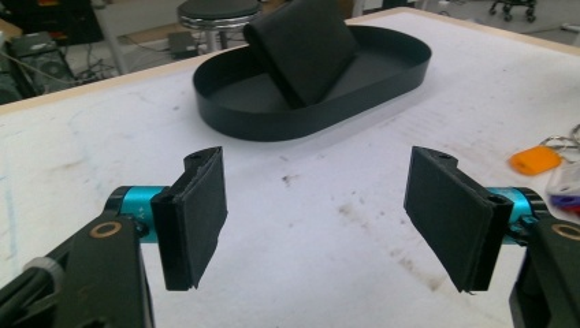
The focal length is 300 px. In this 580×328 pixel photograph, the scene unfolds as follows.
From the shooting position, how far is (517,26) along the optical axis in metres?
2.597

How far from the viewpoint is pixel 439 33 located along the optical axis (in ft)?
1.646

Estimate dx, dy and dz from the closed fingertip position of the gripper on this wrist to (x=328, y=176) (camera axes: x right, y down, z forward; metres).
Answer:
(0.020, 0.004, 0.117)

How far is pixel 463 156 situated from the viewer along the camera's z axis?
249mm

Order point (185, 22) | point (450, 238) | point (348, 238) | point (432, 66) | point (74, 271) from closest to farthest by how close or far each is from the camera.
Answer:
point (74, 271) < point (450, 238) < point (348, 238) < point (432, 66) < point (185, 22)

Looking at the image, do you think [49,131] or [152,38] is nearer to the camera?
[49,131]

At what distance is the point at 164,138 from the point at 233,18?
34.99 inches

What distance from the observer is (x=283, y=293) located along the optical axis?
15.9cm

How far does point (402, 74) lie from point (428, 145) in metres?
0.092

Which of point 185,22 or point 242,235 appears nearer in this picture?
point 242,235

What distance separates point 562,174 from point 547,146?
1.33 inches

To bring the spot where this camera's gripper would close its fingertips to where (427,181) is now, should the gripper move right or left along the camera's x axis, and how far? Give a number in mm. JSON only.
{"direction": "right", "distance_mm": 35}

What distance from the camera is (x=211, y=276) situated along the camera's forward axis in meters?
0.166

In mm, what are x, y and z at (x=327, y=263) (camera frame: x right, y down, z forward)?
(23, 59, 173)

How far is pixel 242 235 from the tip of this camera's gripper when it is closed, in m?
0.094

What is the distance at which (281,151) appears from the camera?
0.253 meters

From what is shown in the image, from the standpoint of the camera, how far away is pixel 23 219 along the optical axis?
196 mm

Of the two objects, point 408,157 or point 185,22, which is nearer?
point 408,157

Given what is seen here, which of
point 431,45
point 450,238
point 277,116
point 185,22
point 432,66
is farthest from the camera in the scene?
point 185,22

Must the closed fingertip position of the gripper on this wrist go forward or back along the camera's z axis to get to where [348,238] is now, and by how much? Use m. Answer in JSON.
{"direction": "forward", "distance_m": 0.074}

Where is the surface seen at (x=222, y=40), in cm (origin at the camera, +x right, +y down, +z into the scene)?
(-26.8, -49.4, 119.1)

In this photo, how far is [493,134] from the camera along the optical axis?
0.901 feet

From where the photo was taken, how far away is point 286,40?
0.286 m

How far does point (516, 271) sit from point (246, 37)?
262mm

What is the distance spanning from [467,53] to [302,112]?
0.326 metres

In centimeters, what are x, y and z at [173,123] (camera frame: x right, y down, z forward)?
(-11.2, -3.8, 28.5)

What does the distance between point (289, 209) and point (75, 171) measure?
0.172m
